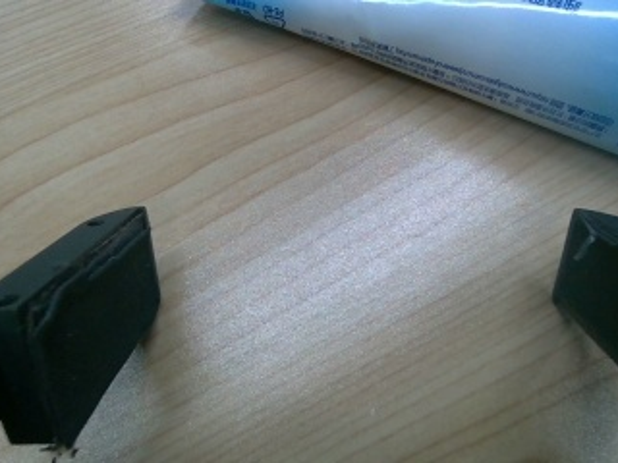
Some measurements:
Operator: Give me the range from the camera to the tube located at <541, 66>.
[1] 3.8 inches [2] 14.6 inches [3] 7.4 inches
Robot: 1
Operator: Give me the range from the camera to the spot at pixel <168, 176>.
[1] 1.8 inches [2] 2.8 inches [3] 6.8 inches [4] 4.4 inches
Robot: 4
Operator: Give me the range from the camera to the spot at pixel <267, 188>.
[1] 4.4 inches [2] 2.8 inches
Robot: 1
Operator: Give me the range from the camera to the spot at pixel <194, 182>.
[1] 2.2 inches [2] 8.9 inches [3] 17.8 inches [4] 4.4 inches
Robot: 4
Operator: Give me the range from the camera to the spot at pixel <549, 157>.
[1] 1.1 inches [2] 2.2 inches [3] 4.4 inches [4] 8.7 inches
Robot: 3
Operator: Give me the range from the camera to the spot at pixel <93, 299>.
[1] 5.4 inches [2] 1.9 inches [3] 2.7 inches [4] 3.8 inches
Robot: 3
